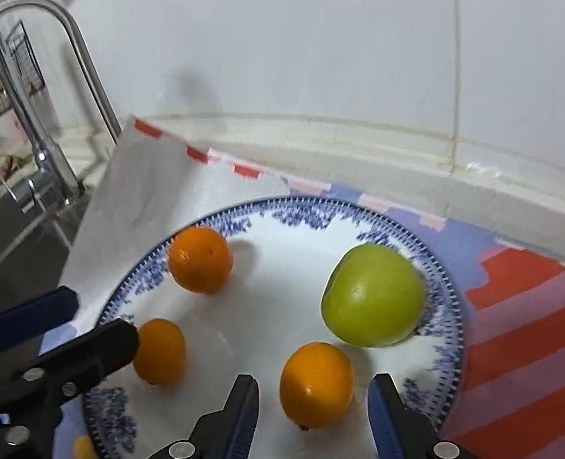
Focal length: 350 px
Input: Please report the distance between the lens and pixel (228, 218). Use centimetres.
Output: 26.1 cm.
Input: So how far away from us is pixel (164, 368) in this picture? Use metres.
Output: I'd say 0.163 m.
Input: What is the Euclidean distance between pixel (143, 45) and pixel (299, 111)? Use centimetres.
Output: Roughly 19.1 cm.
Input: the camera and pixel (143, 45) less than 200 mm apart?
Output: No.
